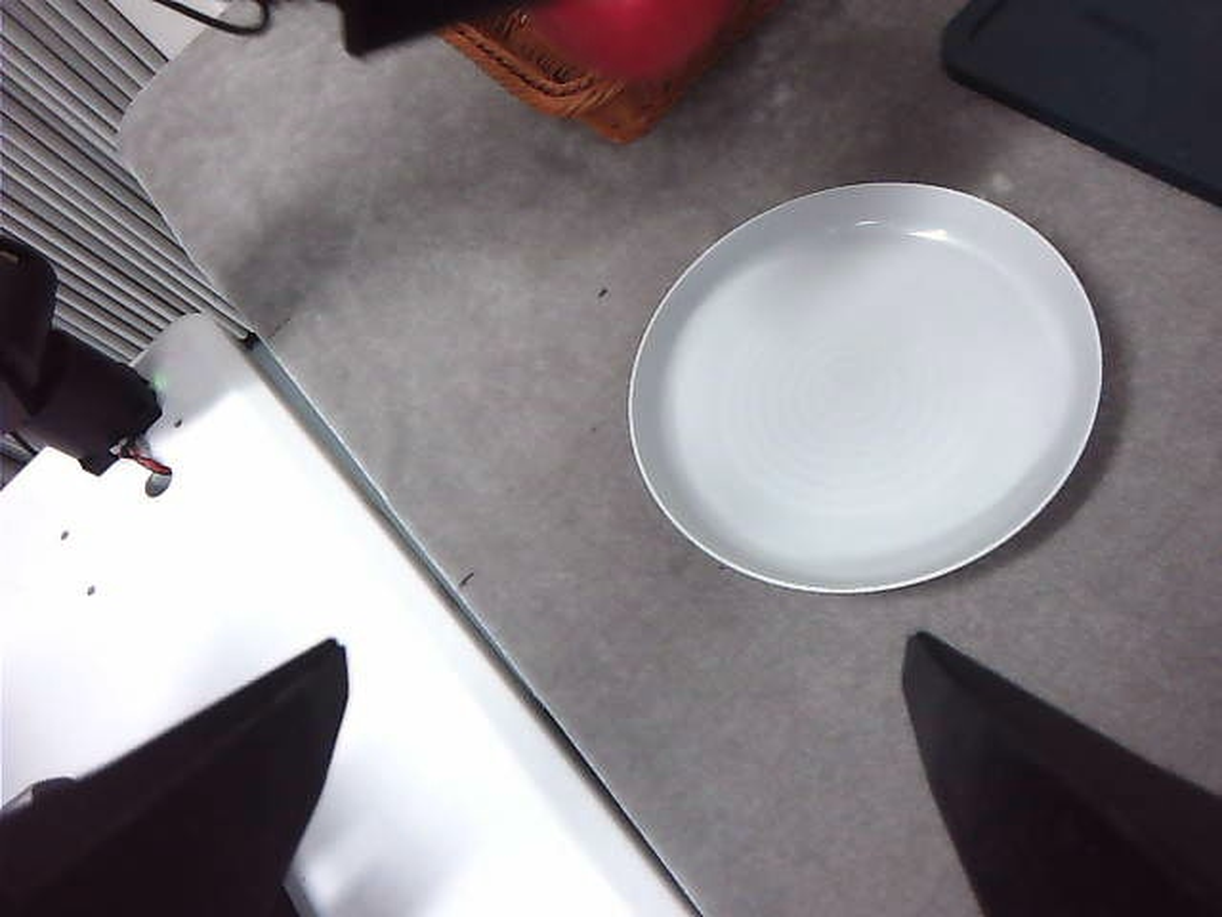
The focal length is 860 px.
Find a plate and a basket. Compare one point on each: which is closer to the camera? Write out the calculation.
Plate: at (863, 392), depth ≈ 36.1 cm
Basket: at (621, 109), depth ≈ 44.3 cm
Depths: 36.1 < 44.3
Answer: plate
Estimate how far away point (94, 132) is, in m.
1.29
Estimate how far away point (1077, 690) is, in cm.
29.3
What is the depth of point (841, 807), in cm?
30.6
